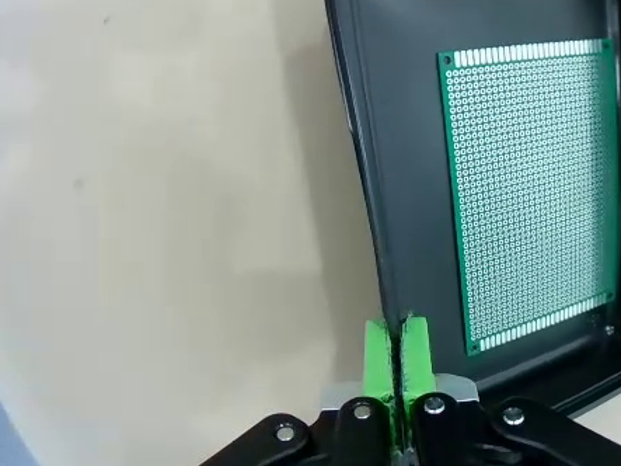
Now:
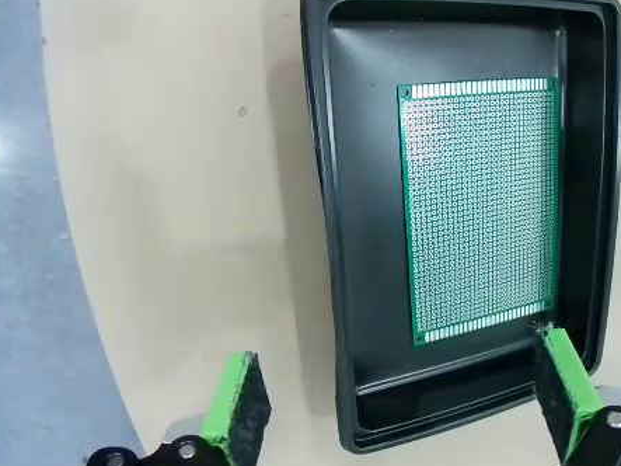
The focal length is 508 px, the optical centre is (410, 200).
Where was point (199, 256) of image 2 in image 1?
[65, 338]
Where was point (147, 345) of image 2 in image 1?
[40, 421]
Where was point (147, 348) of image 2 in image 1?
[40, 423]
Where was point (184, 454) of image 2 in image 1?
on the gripper
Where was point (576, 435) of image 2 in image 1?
on the gripper
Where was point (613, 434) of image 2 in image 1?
on the gripper
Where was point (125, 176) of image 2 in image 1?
out of view
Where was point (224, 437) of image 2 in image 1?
on the gripper
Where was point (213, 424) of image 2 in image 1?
on the gripper
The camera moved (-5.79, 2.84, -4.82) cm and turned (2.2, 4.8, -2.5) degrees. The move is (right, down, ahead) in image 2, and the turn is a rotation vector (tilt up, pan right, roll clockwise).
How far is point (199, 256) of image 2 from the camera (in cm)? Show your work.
Same point in image 1: (65, 338)
Lens distortion: too large to triangulate
Depth ≈ 18.5 cm
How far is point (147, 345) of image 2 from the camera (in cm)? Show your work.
Same point in image 1: (40, 421)
Lens distortion: too large to triangulate
Depth ≈ 18.4 cm
